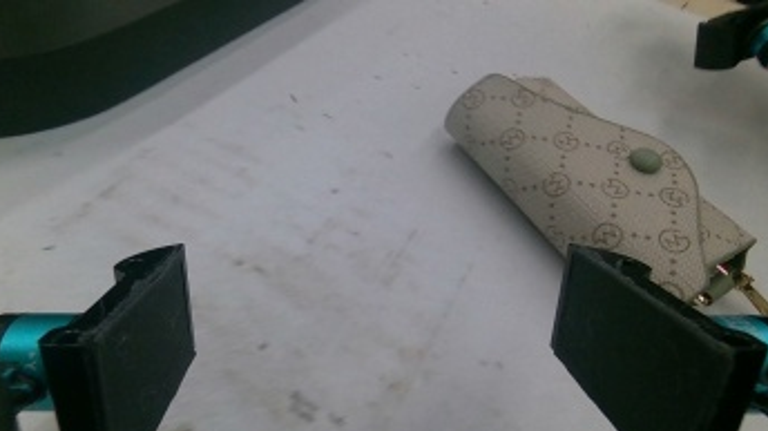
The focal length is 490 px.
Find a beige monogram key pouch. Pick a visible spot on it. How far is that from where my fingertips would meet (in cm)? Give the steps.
Where the fingertips would meet: at (371, 300), depth ≈ 11.4 cm
Beige monogram key pouch: at (594, 179), depth ≈ 16.2 cm
Forward = object depth - fingertip depth = 16.2 - 11.4 = 4.8 cm
Right of the fingertips ≈ 7.9 cm
Down from the fingertips ≈ -3.7 cm
Distance = sqrt(forward^2 + right^2 + down^2) = sqrt(4.8^2 + 7.9^2 + (-3.7)^2) = 10.0 cm
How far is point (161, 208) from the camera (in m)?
0.167
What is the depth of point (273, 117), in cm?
20.3
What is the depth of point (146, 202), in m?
0.168
